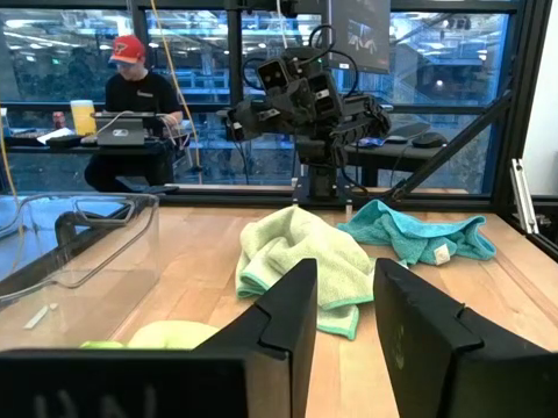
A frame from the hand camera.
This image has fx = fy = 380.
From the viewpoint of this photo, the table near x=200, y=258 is 57.8 cm away.
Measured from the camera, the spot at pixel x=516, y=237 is 61.4 cm away.
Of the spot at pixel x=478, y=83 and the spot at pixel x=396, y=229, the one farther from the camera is the spot at pixel x=478, y=83.
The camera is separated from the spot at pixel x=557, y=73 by 288.9 cm.
